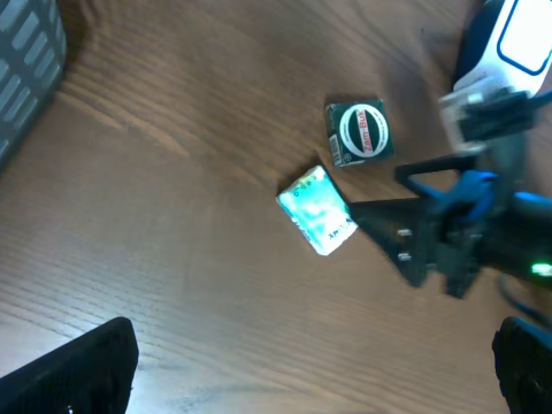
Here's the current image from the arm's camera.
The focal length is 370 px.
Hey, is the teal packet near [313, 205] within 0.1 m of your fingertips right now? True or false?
false
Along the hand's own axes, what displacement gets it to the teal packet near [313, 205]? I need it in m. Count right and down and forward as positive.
(0.001, 0.084, 0.253)
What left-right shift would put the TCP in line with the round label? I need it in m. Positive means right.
0.054
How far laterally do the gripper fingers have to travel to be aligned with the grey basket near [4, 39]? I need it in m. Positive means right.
-0.167
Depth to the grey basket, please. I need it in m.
0.200
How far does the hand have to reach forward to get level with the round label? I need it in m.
0.320
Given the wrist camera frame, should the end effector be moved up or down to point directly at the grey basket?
up
